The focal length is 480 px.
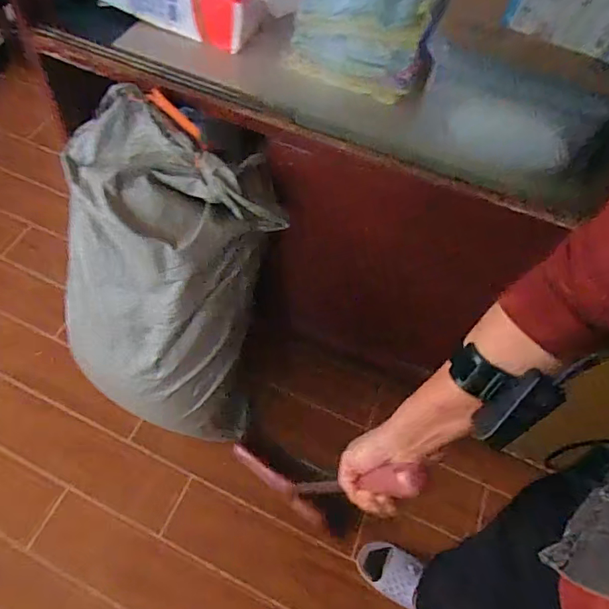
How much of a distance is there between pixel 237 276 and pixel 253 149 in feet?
0.762

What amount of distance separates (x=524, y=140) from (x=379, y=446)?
445 mm

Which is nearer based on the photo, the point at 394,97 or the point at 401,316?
the point at 394,97

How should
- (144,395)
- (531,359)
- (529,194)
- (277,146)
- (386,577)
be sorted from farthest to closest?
(386,577)
(144,395)
(277,146)
(529,194)
(531,359)

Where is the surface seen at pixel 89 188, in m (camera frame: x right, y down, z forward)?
(-0.369, -0.199, 0.780)

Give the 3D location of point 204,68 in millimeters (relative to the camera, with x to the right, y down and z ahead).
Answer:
(-190, -439, 868)

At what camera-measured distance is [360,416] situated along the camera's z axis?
1.288 m

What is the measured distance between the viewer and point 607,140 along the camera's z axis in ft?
2.004

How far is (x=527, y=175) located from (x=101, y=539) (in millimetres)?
1081

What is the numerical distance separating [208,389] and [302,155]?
0.542 meters

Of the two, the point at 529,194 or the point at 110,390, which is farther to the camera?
the point at 110,390

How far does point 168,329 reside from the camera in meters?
0.858

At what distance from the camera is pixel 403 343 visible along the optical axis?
3.534 feet

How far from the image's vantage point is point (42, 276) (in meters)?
1.399

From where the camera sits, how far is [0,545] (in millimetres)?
1000

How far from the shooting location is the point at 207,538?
107.9cm

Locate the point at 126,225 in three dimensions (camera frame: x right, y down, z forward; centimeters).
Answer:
(-29.2, -12.8, 74.9)

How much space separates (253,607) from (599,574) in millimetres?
896

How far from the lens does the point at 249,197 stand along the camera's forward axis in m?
0.789

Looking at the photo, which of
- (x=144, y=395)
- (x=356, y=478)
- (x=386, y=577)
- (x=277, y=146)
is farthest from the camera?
(x=386, y=577)

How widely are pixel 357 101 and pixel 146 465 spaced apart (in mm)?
998

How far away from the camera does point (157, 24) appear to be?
84.9cm

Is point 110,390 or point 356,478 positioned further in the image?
point 110,390
